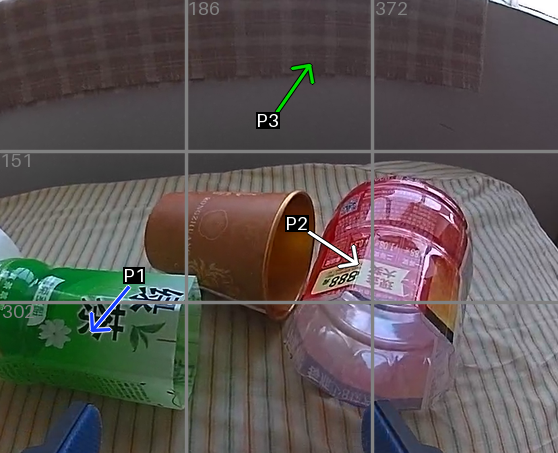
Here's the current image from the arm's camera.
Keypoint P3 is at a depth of 423 millimeters.
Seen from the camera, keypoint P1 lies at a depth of 152 millimeters.
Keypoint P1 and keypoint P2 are 109 millimeters apart.
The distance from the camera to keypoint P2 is 162 millimeters.
